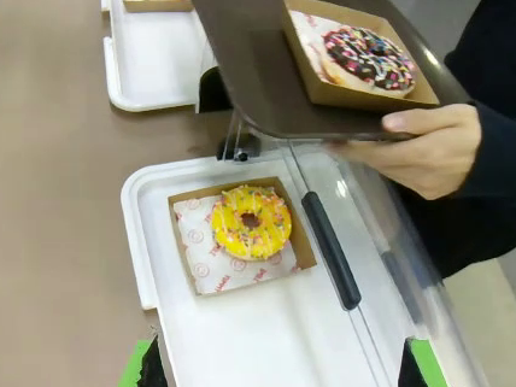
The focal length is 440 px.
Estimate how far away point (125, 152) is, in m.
0.56
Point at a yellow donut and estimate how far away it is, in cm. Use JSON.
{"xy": [250, 218], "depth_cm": 50.6}
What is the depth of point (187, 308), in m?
0.46
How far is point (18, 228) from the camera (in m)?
0.47
